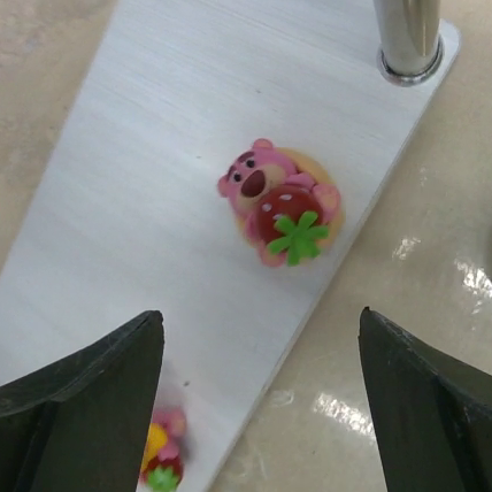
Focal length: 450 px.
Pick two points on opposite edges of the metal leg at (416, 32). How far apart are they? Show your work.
True size ≈ 2.4 cm
Opposite edges: (380, 33), (438, 32)
Apparent size = √((438 - 380)² + (33 - 32)²) = 58 px
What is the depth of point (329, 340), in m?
0.301
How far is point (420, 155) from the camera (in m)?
0.281
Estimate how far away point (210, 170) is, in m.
0.257
